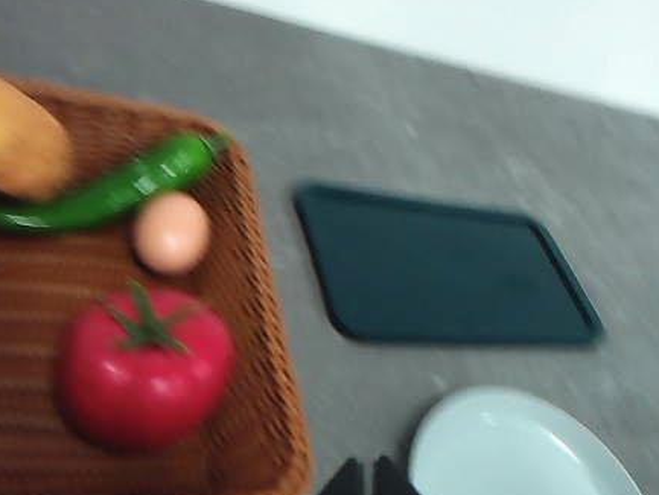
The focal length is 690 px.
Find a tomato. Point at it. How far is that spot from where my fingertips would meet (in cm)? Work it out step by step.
Where the fingertips would meet: at (375, 477), depth: about 12.3 cm
Tomato: at (146, 364), depth: about 31.6 cm
Ahead = object depth - fingertip depth = 31.6 - 12.3 = 19.3 cm
Right of the fingertips: about -10.3 cm
Down from the fingertips: about -0.5 cm
Distance = sqrt(ahead^2 + right^2 + down^2) = sqrt(19.3^2 + (-10.3)^2 + (-0.5)^2) = 21.9 cm
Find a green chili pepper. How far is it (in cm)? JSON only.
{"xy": [180, 159], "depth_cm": 44.0}
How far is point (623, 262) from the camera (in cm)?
72.9
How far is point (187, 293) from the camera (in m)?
0.434
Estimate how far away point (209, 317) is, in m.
0.348
